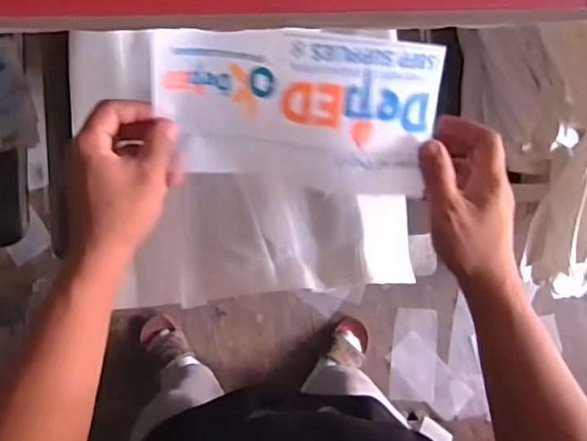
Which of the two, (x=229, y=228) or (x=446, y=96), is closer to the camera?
(x=229, y=228)

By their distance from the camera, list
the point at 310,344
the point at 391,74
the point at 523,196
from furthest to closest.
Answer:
the point at 310,344 → the point at 523,196 → the point at 391,74

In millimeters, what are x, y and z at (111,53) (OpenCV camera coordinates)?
(-180, -164, 558)

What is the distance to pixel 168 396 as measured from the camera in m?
0.758

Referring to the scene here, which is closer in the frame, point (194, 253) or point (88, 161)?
point (88, 161)

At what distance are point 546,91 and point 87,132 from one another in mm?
472

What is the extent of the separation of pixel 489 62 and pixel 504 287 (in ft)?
1.132

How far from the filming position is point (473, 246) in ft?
1.455

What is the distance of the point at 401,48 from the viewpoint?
0.446 meters

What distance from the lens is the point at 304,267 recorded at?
1.814 ft

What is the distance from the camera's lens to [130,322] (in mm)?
1425

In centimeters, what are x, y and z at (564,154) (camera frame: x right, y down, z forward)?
(30.1, -7.3, 64.3)

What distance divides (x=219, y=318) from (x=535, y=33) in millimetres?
1057

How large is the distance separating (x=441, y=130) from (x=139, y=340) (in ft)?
3.661

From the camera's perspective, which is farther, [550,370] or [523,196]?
[523,196]

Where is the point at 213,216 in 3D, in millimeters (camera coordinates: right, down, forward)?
(-79, -3, 556)

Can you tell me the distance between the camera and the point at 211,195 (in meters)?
0.558

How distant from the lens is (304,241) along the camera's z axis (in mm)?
563

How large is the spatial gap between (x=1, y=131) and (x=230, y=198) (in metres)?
0.306

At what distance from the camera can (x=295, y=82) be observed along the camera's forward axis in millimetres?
444

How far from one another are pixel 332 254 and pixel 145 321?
3.236 feet

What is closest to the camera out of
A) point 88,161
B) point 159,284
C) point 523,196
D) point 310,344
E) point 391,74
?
point 88,161

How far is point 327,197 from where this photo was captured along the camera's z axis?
0.567m
